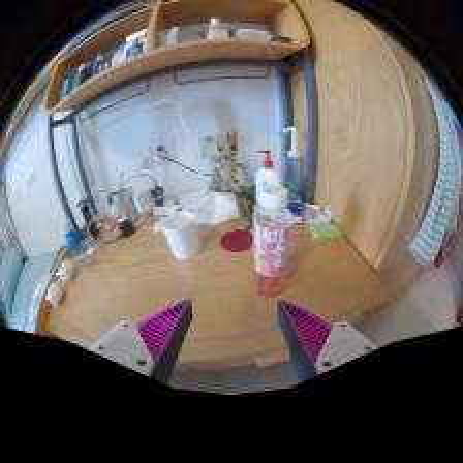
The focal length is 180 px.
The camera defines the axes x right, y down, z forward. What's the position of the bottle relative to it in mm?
(48, -14, 227)
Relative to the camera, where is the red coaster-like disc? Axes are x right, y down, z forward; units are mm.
(11, 30, 448)
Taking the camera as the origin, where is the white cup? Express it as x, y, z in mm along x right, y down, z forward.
(-104, 12, 375)
